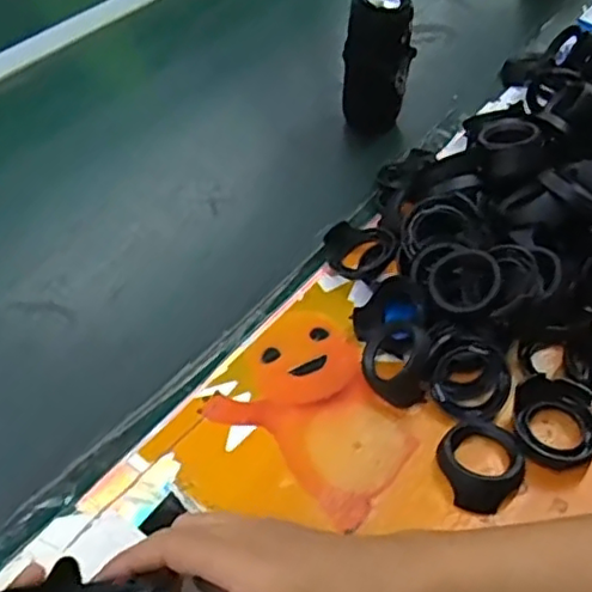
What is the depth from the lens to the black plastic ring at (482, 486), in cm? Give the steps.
Opposite edges: (479, 419), (479, 515)
True size across the line of sight ~ 6.8 cm
Size in pixels = 515 - 419 = 96 px
Focal length ~ 710 px
Depth = focal length * true size / size in pixels = 710 * 6.8 / 96 = 50.3 cm
